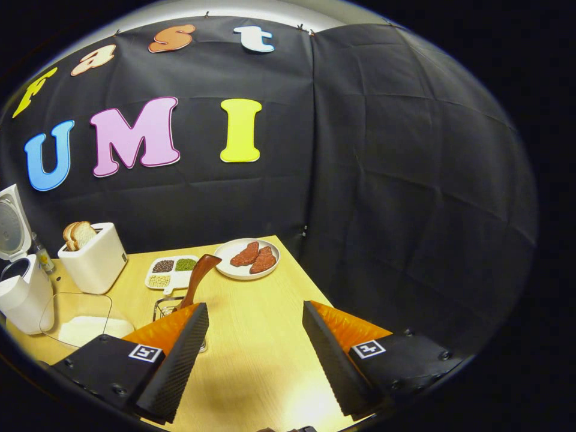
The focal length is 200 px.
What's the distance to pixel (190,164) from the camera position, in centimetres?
62.8 centimetres
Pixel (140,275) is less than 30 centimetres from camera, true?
no
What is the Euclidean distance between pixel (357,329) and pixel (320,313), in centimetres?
3.2 centimetres
